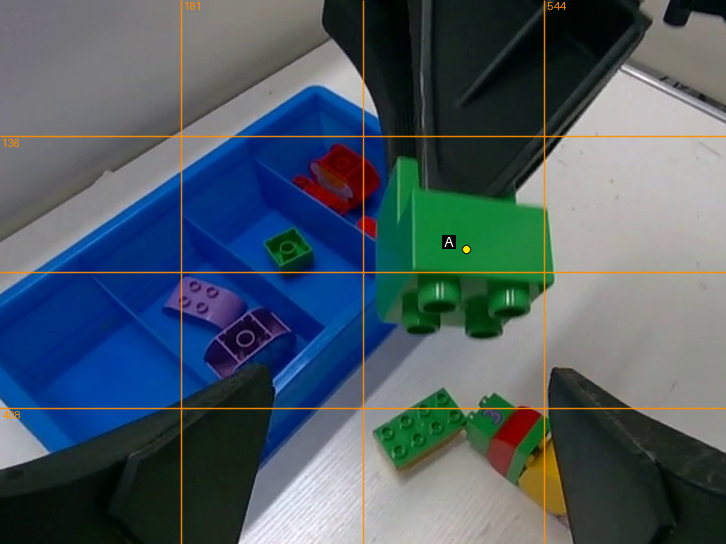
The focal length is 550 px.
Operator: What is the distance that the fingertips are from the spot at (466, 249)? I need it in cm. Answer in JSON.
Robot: {"answer_cm": 4.8}
